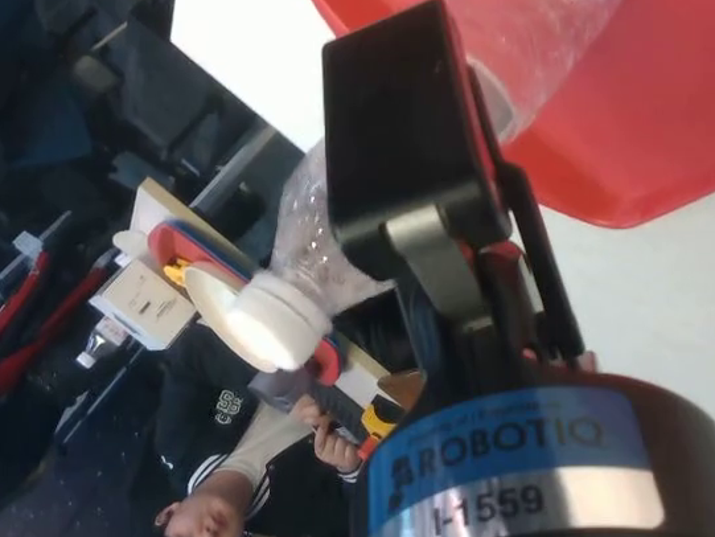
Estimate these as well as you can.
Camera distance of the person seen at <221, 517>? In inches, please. 68.5 inches
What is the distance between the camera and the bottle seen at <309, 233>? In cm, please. 26.3 centimeters
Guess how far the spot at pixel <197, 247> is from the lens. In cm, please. 124.8 centimeters
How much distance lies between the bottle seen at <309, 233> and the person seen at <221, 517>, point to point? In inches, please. 62.9 inches
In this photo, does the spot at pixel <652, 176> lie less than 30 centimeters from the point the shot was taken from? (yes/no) no
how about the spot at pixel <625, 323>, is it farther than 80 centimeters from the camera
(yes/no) no
